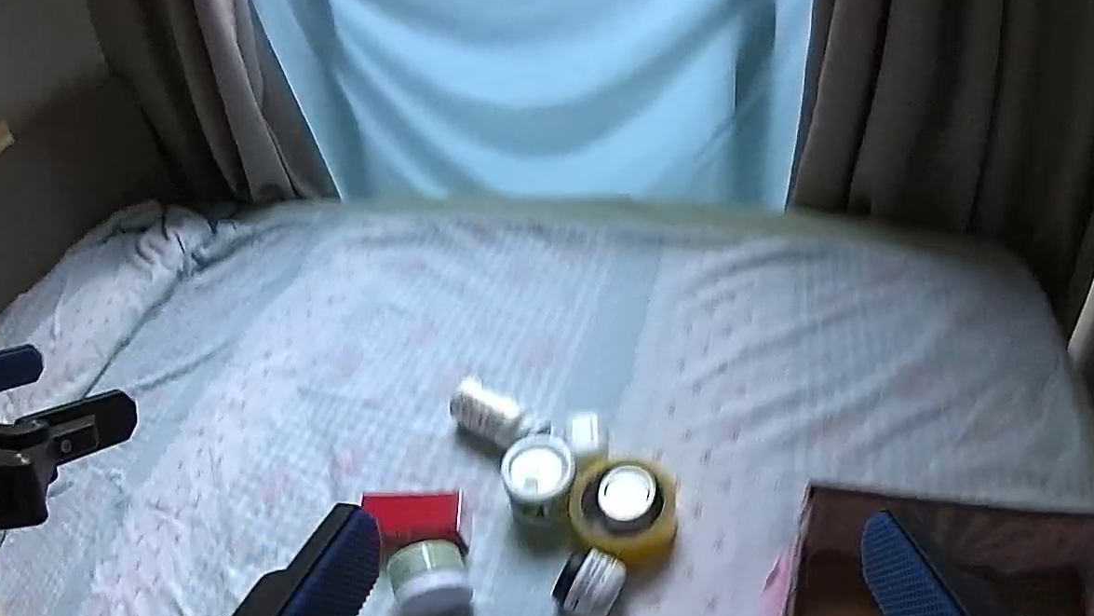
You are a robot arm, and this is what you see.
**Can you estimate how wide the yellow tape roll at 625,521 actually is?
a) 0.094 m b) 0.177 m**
a

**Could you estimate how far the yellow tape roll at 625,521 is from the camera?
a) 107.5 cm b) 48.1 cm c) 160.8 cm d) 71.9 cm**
b

